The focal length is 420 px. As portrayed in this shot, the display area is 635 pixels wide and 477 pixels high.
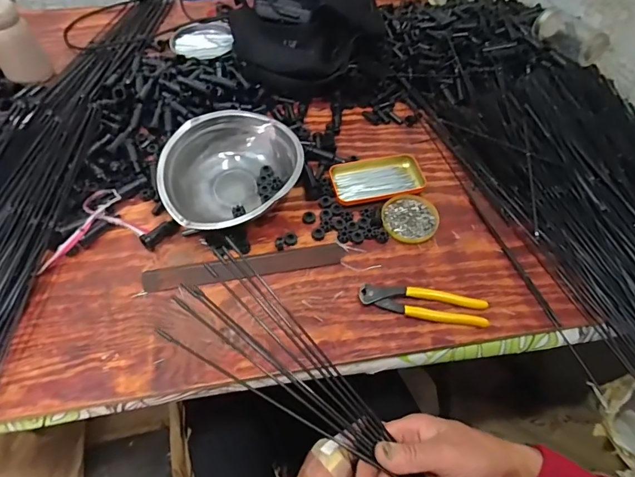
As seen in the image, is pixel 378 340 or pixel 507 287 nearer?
pixel 378 340

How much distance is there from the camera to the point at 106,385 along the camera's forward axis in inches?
19.47

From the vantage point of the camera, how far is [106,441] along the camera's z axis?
116.6cm

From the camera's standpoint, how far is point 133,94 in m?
0.757

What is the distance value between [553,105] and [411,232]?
0.368m

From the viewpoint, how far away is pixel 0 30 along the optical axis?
0.752 metres

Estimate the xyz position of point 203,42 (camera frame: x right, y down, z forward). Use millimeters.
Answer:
(-254, -435, 938)

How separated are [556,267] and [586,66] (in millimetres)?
475

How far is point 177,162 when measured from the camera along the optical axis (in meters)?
0.605

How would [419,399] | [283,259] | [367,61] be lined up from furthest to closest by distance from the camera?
[419,399] → [367,61] → [283,259]

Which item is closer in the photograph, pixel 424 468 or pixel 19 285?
pixel 424 468

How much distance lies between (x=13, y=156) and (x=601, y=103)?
3.186ft

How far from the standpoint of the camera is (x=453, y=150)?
2.371 ft

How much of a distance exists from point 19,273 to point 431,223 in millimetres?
578

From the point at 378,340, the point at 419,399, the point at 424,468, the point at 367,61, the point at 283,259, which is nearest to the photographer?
the point at 424,468

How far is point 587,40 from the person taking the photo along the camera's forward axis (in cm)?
81.7

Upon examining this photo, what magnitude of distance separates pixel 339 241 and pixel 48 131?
49.5 cm

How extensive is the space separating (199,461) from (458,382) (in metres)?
0.905

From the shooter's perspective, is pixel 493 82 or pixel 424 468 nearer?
pixel 424 468

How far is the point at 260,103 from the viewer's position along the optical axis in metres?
0.770

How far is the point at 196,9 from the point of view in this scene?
102.0cm

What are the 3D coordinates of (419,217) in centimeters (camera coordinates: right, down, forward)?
(15.7, -3.2, 64.5)

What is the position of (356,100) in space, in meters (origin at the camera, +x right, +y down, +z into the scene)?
(0.074, -0.262, 0.799)
